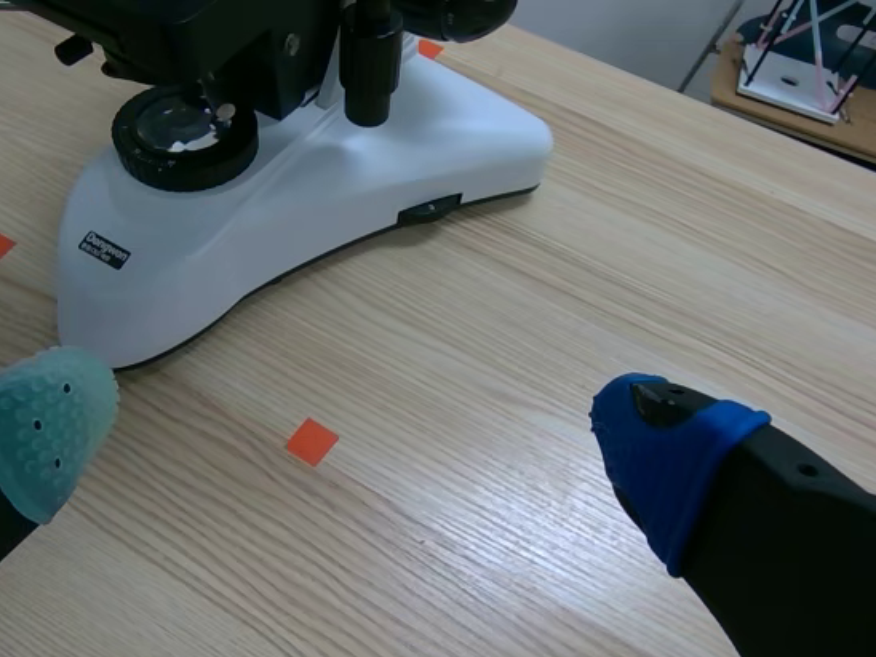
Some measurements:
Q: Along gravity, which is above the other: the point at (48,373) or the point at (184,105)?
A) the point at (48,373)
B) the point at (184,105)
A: A
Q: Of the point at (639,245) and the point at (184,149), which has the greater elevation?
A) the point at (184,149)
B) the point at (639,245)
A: A
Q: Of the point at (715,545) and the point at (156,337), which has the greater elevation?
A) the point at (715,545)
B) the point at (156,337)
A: A
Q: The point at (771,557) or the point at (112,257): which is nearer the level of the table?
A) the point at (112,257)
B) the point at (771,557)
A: A
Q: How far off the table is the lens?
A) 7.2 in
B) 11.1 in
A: B
